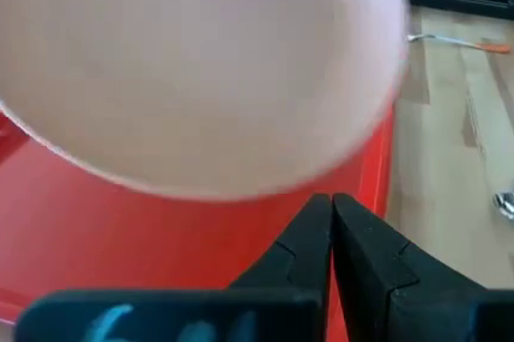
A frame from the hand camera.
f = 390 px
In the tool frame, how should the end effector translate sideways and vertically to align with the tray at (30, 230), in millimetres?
203 millimetres to the left and 97 millimetres down
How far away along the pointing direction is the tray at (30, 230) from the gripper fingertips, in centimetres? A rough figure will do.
14 centimetres
